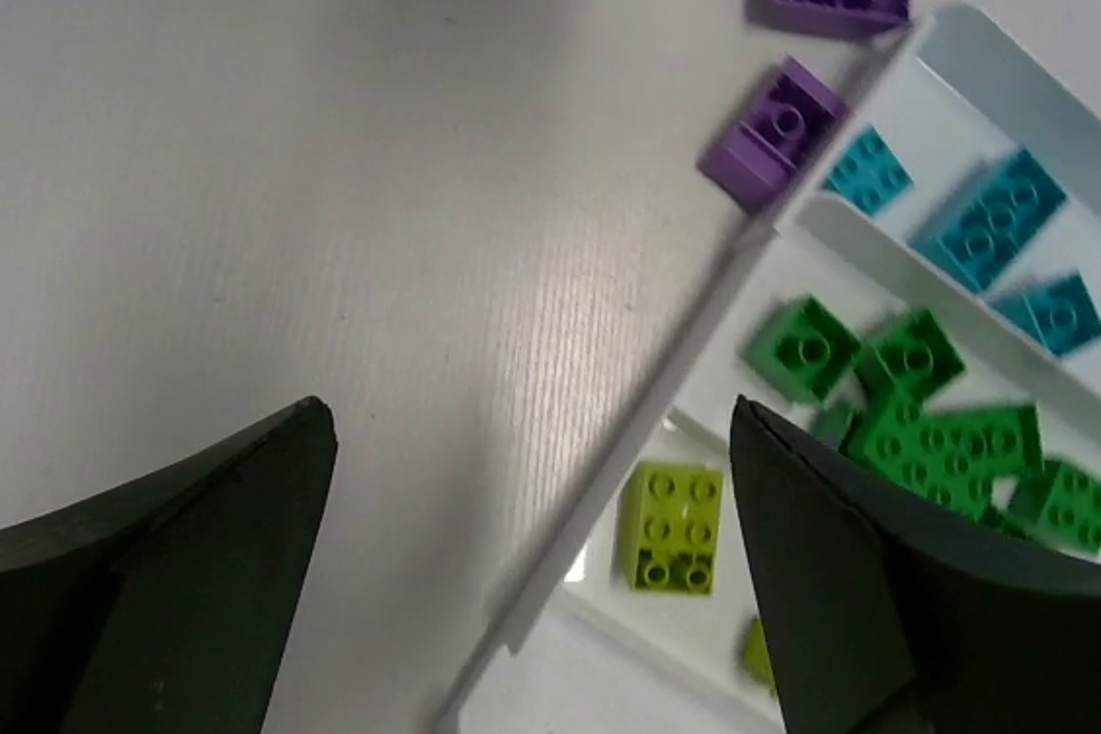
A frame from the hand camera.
- depth of the small green brick seen at 1062,502 (centimeters): 31.5
- the green lego seen at 672,498 grip opening (centimeters): 3.6
- depth at the green lego seen at 672,498 (centimeters): 28.6
